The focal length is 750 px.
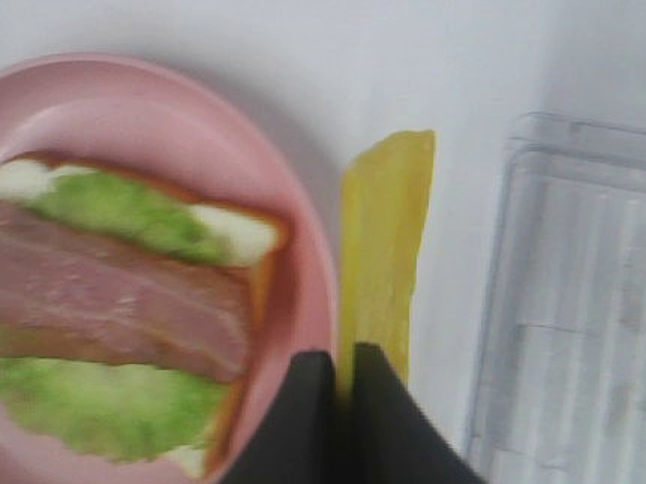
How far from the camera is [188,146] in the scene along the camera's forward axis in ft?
1.019

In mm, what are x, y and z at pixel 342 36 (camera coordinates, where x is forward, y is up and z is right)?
(304, 84, 8)

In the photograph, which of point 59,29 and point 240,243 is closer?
point 240,243

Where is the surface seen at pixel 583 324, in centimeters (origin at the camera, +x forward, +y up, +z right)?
(29.2, -3.2, 10.1)

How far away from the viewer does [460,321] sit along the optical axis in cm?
30.2

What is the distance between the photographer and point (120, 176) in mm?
299

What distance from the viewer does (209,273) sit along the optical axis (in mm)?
282

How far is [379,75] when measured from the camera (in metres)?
0.302

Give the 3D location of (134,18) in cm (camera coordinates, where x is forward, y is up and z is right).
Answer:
(32.1, 9.6, -8.1)

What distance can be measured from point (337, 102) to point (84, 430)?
169mm

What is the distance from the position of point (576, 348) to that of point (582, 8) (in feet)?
0.430

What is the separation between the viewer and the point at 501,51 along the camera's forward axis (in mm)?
293

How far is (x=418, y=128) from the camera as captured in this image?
300 millimetres

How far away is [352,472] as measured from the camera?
10.2 centimetres

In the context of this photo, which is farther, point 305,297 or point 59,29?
point 59,29

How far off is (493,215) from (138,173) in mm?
147

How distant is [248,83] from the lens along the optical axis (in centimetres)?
31.3

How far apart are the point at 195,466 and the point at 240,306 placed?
7.2 centimetres

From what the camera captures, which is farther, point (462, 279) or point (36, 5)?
point (36, 5)

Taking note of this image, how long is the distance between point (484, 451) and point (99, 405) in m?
0.155

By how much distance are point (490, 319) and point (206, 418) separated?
118 millimetres
